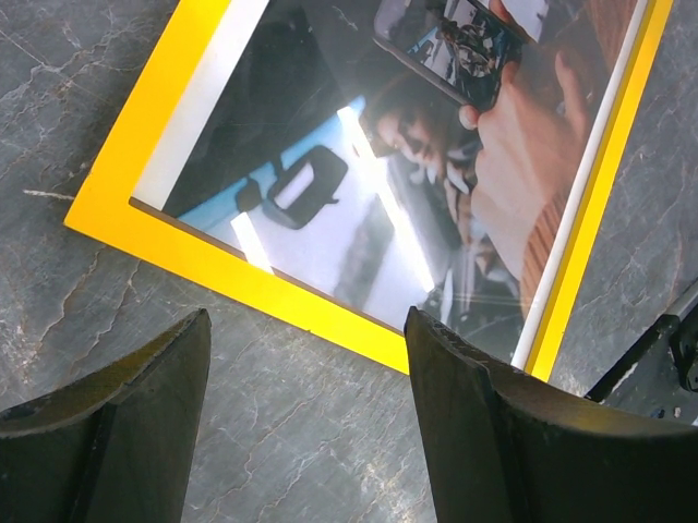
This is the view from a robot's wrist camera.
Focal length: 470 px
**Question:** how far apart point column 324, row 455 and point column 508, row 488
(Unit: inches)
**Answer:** 9.3in

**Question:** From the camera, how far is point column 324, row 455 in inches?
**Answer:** 11.4in

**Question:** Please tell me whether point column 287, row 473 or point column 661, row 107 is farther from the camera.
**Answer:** Point column 661, row 107

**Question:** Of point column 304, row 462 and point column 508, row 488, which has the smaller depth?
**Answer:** Point column 508, row 488

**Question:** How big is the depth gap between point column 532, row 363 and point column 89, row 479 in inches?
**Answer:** 11.7in

